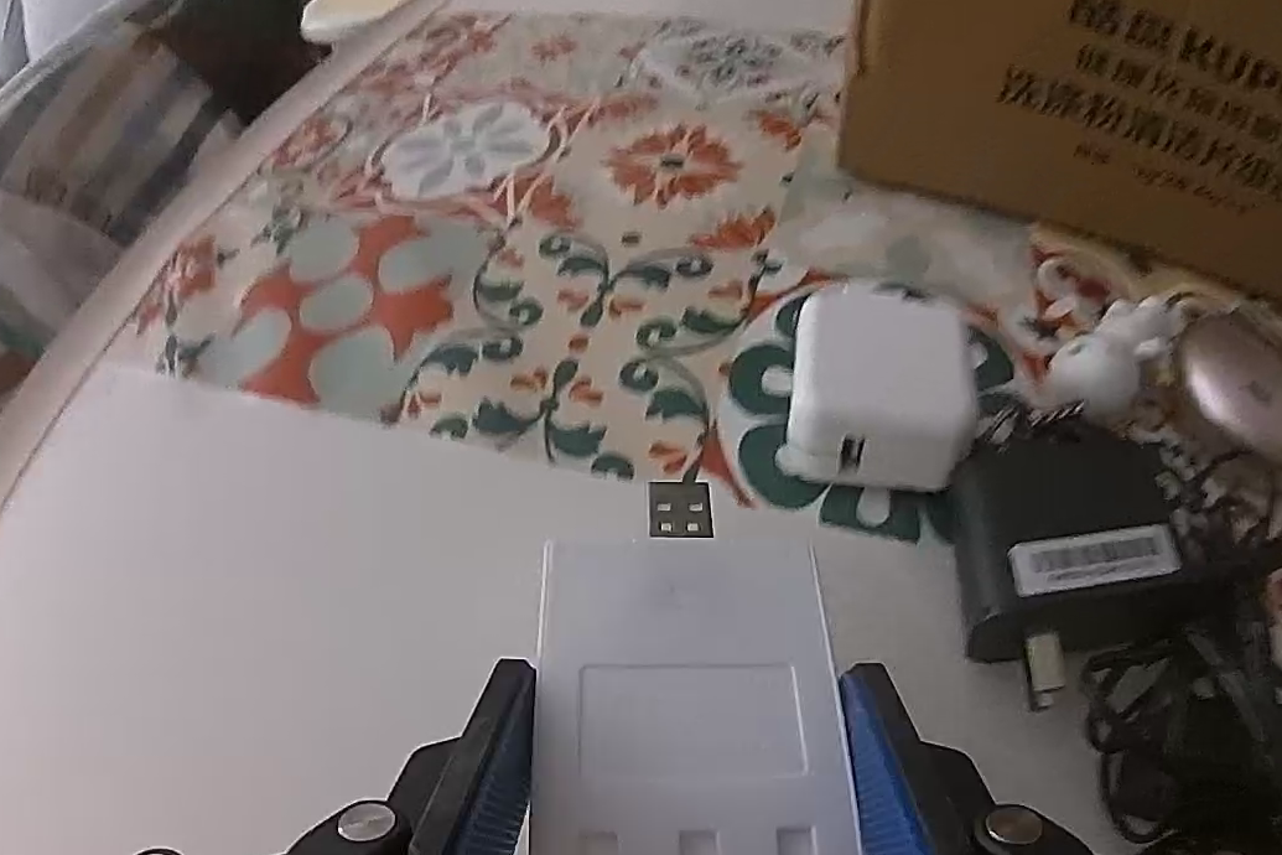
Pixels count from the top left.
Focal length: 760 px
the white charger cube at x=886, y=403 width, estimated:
1.7 in
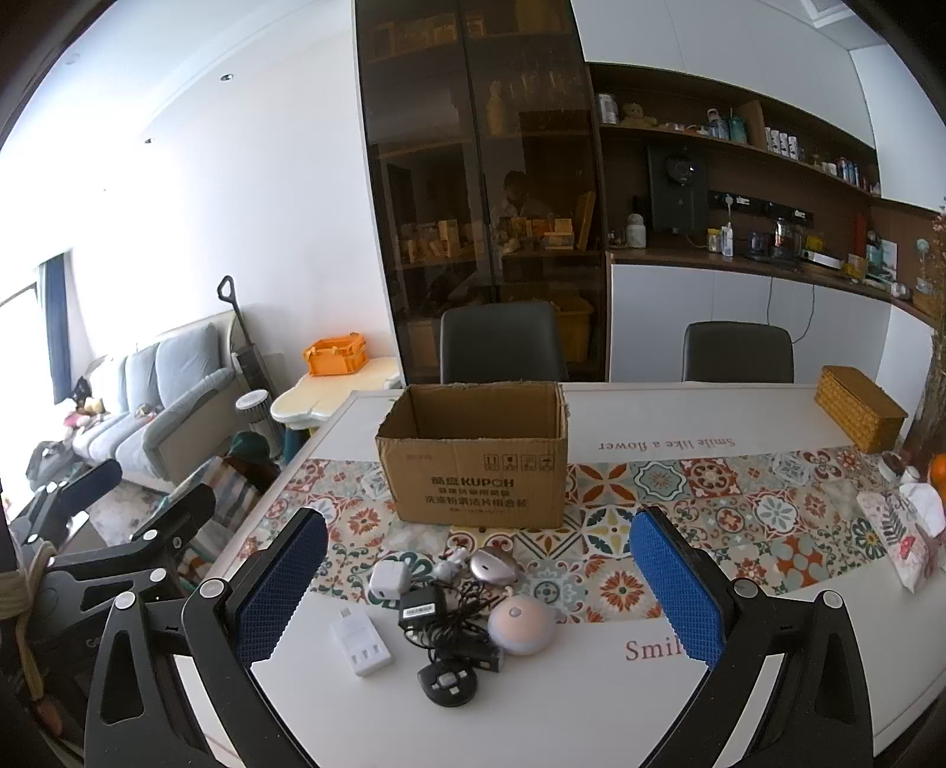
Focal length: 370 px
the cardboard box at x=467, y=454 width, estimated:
9.0 in
